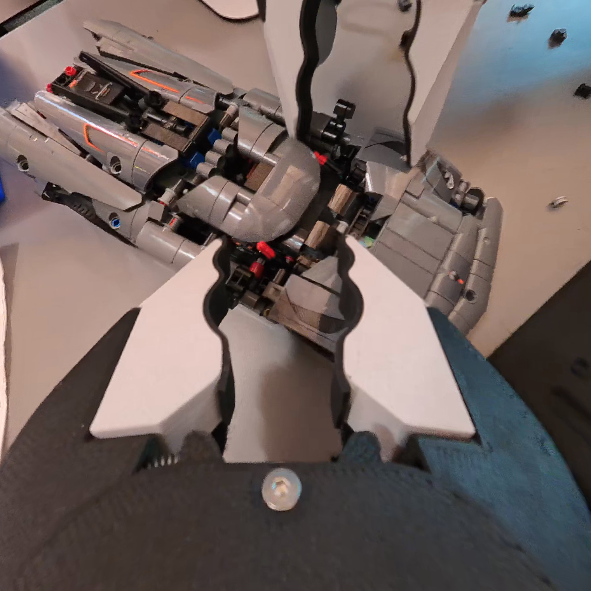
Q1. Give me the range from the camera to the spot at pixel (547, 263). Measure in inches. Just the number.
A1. 7.7

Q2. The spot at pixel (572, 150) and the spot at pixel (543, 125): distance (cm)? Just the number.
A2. 2.6

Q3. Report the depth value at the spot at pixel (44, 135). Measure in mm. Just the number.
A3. 163

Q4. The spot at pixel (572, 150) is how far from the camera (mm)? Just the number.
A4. 214

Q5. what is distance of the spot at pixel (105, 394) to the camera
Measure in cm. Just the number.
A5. 6.8

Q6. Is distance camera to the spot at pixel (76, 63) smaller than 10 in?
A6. Yes

